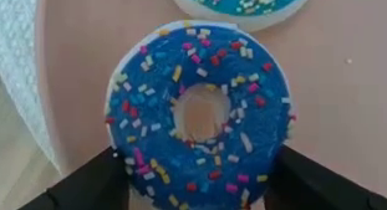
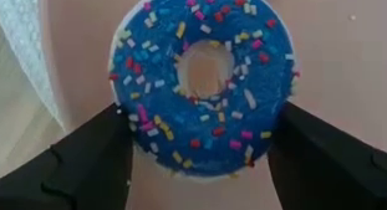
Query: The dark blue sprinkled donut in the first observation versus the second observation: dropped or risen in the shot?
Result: dropped
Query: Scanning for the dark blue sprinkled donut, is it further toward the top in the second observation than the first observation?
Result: yes
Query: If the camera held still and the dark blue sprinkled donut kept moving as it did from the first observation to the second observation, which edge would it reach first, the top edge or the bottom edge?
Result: the top edge
